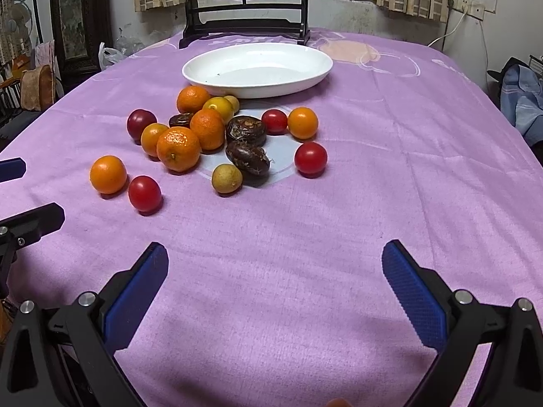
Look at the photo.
If the image were wrongly displayed as its mirror image, which way would one look from the small yellow fruit at x=227, y=177 to find the red tomato at x=311, y=156, right or left?
A: right B: left
Answer: B
Supposing the image were spun a quarter turn four times, would the red tomato at x=311, y=156 lie to the left or right of the small yellow fruit at x=227, y=177?
A: right B: left
Answer: A
